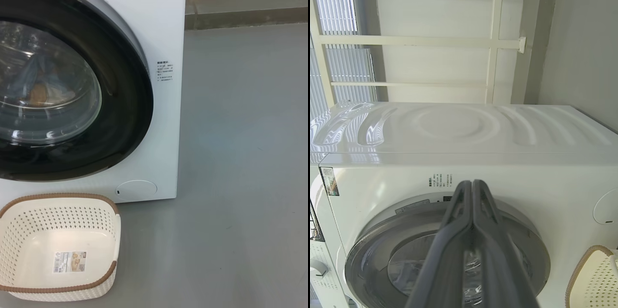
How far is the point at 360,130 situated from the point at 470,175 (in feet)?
0.94

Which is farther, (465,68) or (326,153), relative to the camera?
(465,68)

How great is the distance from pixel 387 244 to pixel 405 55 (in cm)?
84.5

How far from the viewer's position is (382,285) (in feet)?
1.84

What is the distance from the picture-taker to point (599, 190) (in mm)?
481

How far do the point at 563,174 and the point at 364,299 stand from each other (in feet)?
1.73

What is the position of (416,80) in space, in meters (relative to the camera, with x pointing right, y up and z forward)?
(-0.218, 0.341, 1.099)

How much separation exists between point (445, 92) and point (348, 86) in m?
0.45

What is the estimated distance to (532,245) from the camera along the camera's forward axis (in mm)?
476

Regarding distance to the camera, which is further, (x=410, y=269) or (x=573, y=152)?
(x=410, y=269)

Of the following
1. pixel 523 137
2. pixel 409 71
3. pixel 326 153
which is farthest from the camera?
pixel 409 71

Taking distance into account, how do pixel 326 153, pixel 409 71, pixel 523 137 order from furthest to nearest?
pixel 409 71
pixel 523 137
pixel 326 153

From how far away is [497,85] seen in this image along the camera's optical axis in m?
1.17

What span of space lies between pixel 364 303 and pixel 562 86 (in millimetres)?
921

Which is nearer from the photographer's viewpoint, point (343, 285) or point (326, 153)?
point (326, 153)

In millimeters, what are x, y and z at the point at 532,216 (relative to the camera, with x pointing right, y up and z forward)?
(144, -131, 505)

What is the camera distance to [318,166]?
42.7 cm

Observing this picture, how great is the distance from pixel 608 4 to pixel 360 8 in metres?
0.91

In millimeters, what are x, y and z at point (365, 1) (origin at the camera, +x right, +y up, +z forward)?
(-404, 630, 951)

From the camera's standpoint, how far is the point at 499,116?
0.62 metres

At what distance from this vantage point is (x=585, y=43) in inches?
29.14

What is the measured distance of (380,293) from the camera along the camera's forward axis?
1.864 ft

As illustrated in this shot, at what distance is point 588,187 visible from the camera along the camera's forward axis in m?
0.47
